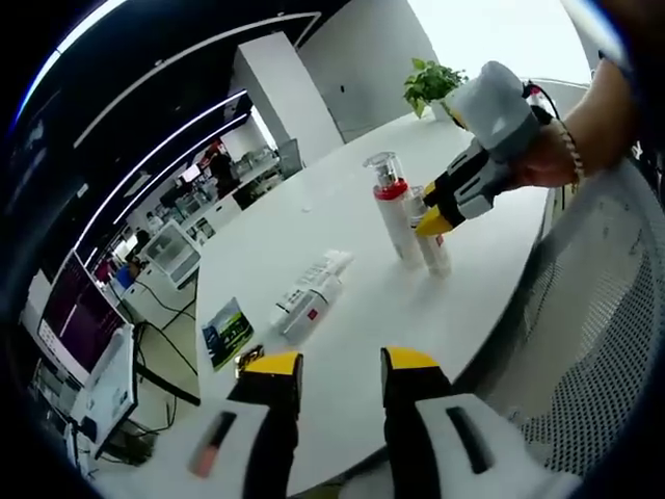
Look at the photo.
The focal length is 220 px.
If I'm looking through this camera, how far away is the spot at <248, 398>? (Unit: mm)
It's about 64 mm away.
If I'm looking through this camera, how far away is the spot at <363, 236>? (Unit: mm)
438 mm or so.
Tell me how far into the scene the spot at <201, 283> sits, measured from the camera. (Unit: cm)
Roughly 64.1 cm from the viewpoint.
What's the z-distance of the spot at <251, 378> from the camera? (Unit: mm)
Approximately 77 mm.
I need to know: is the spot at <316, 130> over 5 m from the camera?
nope
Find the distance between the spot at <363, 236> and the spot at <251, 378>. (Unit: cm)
Close to 38.1 cm.
